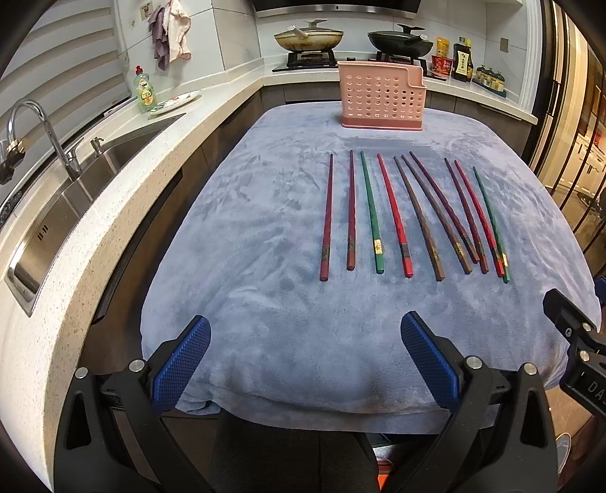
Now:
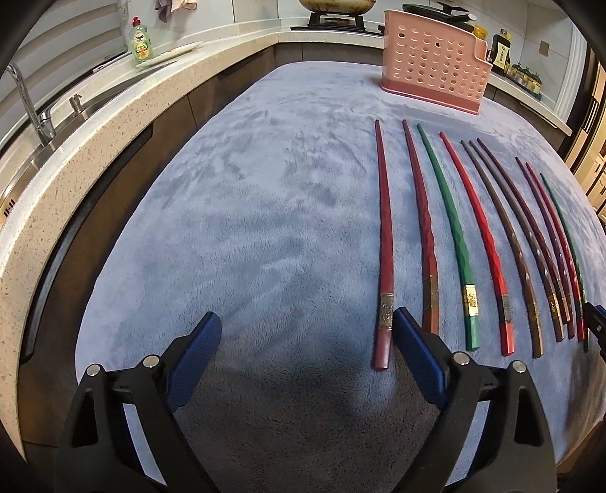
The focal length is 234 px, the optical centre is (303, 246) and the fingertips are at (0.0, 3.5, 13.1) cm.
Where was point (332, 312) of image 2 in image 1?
[298, 257]
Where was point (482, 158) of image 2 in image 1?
[409, 166]
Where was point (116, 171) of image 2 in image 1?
[160, 204]
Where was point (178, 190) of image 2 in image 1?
[210, 210]
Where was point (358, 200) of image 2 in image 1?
[313, 205]
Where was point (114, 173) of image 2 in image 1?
[159, 205]
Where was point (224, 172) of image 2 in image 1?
[238, 198]
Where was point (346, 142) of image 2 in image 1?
[309, 172]
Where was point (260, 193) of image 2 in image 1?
[260, 207]
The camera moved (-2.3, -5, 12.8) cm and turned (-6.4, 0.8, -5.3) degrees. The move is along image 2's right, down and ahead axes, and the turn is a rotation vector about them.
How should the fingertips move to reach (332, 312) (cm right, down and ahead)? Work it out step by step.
Same point in image 1: (298, 257)
Lens distortion: small
With the camera's turn undone = (298, 257) rotated by (6.4, -0.8, 5.3) degrees = (295, 230)
Parallax in y = 230 - 312 = -82 px
Pixels from centre = 230 - 246 = -16 px
Depth = (focal length * move down - pixels from centre * move ahead) / parallax = (234 * (-5) - (-16) * 12.8) / (-82) = (-1170 - (-204.8)) / (-82) = -965.2 / (-82) = 11.8 cm
Right of the camera = (x - centre x) * depth / focal length = (332 - 303) * 11.8 / 234 = 1.5 cm
Down from the camera = (y - centre y) * depth / focal length = (312 - 246) * 11.8 / 234 = 3.3 cm
Offset = (right, down, depth) - fingertips = (1.5, 3.3, 11.8) - (0.0, 3.5, 13.1) = (1.5, -0.2, -1.3) cm
Between the fingers? yes
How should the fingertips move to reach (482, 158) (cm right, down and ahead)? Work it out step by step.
Same point in image 1: (409, 166)
Lens distortion: too large to triangulate
Estimated depth ~ 19.0 cm
Right of the camera ~ 19.9 cm
Down from the camera ~ -9.8 cm
Offset = (right, down, depth) - fingertips = (19.9, -9.8, 19.0) - (0.0, 3.5, 13.1) = (19.9, -13.3, 5.9) cm
Between the fingers? no
